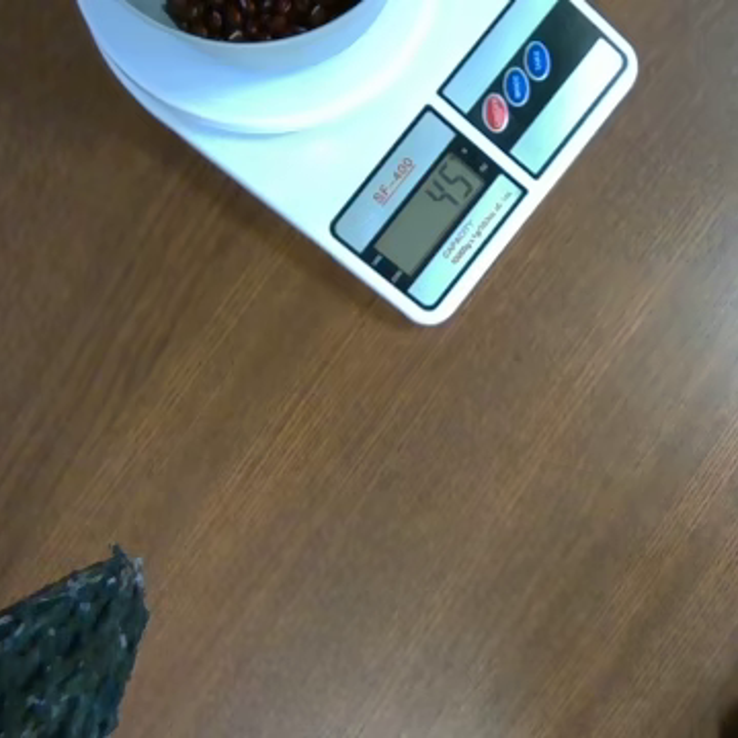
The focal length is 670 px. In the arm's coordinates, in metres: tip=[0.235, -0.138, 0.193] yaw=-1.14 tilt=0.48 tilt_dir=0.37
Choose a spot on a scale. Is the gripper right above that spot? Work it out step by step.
Scale: at (443, 208)
Spot straight below the gripper: (445, 456)
Gap right in the picture ≈ -0.003 m
Gap up in the picture ≈ 0.107 m
Picture right, in the arm's axes = (cos(yaw), sin(yaw)) = (cos(-1.14), sin(-1.14)) = (0.418, -0.909)
Picture up, in the arm's axes = (-sin(yaw), cos(yaw)) = (0.909, 0.418)
Move = gap right · picture right + gap up · picture up = -0.003 · (0.418, -0.909) + 0.107 · (0.909, 0.418) = (0.096, 0.047) m
Target = tip + move = (0.235, -0.138) + (0.096, 0.047) = (0.331, -0.091) m
Length of the move = √(0.096² + 0.047²) = 0.107 m
Lined up (within 0.02 m)? 0.107 ≥ 0.02, so no
